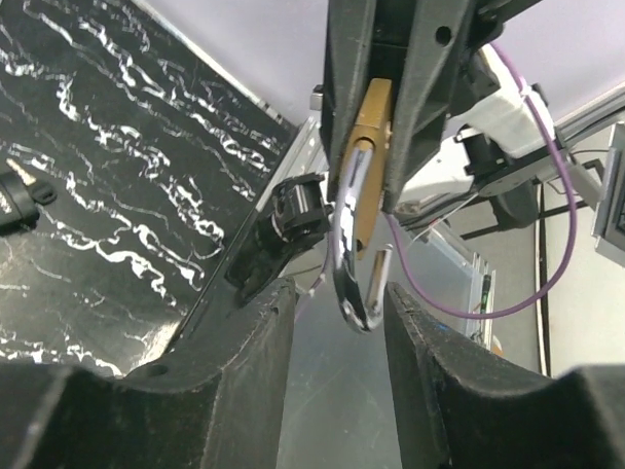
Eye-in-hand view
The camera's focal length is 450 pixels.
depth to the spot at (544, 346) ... 96.3 inches
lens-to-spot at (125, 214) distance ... 22.7 inches
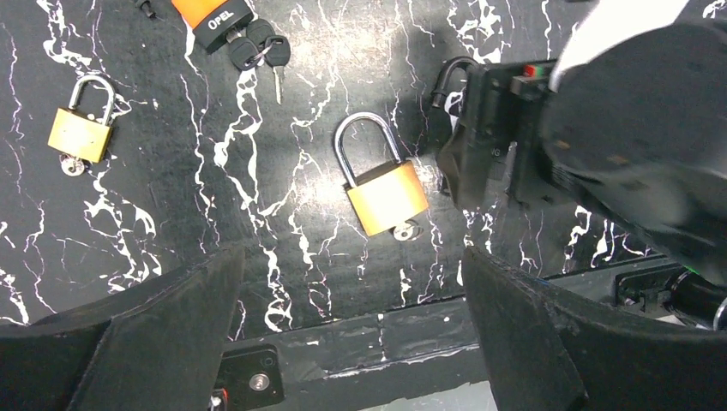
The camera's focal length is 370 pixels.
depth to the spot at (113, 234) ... 12.6 inches
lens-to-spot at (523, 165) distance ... 9.2 inches
